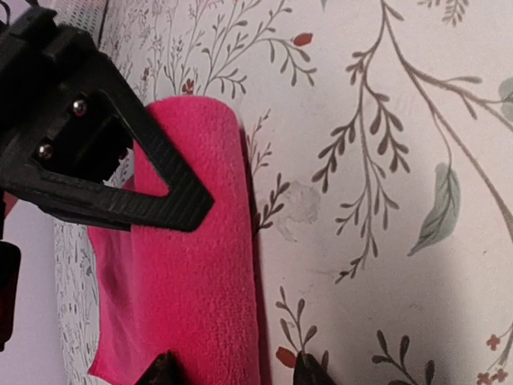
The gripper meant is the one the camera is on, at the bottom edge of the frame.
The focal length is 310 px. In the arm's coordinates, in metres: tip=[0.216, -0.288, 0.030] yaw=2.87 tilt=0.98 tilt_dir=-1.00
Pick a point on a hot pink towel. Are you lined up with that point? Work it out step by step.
Hot pink towel: at (178, 290)
Where the gripper would land if it went straight down: (237, 367)
Error right in the image ≈ -0.015 m
Error up in the image ≈ 0.026 m
Image right, in the arm's axes = (cos(yaw), sin(yaw)) = (cos(2.87), sin(2.87)) = (-0.963, 0.268)
Image up, in the arm's axes = (-sin(yaw), cos(yaw)) = (-0.268, -0.963)
Move = error right × image right + error up × image up = -0.015 × (-0.963, 0.268) + 0.026 × (-0.268, -0.963) = (0.007, -0.029) m
Goal = tip + move = (0.216, -0.288) + (0.007, -0.029) = (0.223, -0.317) m
Distance to move = √(0.007² + (-0.029)²) = 0.030 m
Lined up (within 0.02 m)? 0.030 ≥ 0.02, so no
